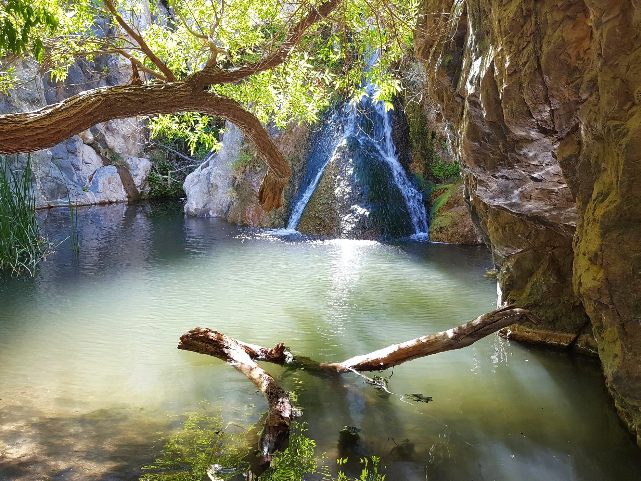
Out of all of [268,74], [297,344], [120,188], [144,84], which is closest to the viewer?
[144,84]

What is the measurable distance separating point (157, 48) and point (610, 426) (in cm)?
663

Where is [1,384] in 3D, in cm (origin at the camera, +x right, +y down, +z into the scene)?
(-251, 114, 385)

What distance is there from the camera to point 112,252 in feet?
29.5

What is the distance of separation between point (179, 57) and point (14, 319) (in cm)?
388

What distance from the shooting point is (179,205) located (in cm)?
1676

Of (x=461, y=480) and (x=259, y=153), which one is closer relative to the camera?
(x=461, y=480)

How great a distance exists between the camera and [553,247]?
15.3 ft

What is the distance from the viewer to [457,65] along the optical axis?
4.19 meters

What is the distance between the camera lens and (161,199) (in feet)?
59.0

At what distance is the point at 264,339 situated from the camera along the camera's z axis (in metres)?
5.01

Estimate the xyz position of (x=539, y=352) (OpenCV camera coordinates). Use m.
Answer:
(2.07, 1.06, 4.71)

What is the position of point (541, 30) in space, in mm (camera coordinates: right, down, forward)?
(1234, -1173, 2780)

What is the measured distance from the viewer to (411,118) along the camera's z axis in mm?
12066

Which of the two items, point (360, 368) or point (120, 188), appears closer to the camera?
point (360, 368)

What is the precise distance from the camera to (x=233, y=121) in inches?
182

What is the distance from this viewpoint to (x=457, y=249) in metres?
9.50

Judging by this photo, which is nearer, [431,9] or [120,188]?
[431,9]

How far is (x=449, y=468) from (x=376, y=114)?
1040 cm

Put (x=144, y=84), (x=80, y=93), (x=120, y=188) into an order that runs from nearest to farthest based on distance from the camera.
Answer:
(x=80, y=93) → (x=144, y=84) → (x=120, y=188)

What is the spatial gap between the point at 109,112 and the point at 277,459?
2615mm

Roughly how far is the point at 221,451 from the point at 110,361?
194 centimetres

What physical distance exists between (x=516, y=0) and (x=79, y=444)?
372cm
